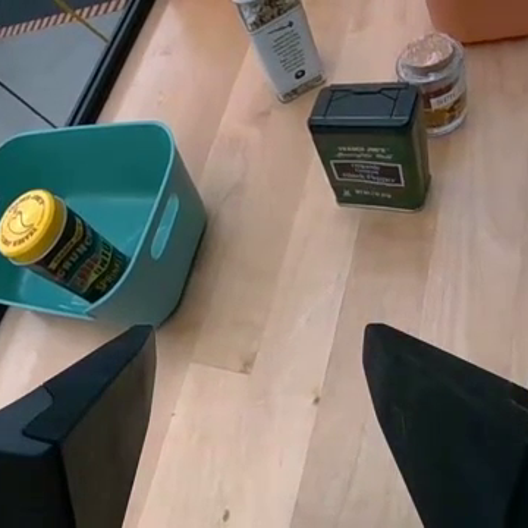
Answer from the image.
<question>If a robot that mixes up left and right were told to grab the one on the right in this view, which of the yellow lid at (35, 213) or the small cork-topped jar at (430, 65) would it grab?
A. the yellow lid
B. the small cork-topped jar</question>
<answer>A. the yellow lid</answer>
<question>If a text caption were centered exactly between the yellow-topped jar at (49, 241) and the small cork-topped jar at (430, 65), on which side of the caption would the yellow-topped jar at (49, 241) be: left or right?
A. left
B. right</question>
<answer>A. left</answer>
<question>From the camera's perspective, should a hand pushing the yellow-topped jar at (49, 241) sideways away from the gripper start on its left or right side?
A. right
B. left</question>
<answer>A. right</answer>
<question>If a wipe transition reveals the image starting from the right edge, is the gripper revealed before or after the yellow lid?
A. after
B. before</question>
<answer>B. before</answer>
